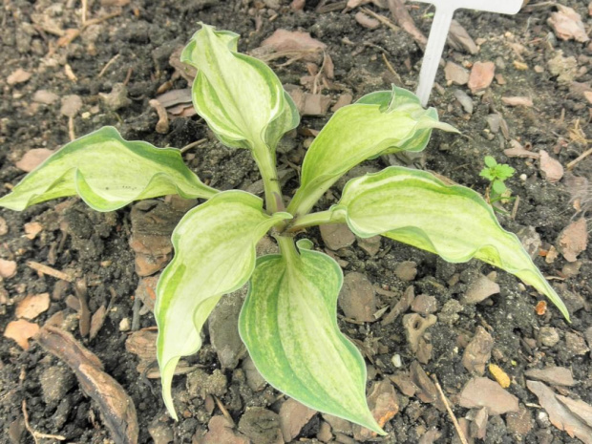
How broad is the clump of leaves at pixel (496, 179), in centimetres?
Looks like 2.0cm.

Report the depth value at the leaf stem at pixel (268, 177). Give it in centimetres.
42.1cm, roughly.

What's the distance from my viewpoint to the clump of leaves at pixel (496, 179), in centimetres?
Close to 44.1cm.

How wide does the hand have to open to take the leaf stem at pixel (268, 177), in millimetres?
Probably around 9mm.

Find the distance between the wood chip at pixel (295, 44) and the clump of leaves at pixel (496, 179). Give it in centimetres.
I get 17.0cm.

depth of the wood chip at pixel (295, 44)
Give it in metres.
It's roughly 0.506m from the lens.

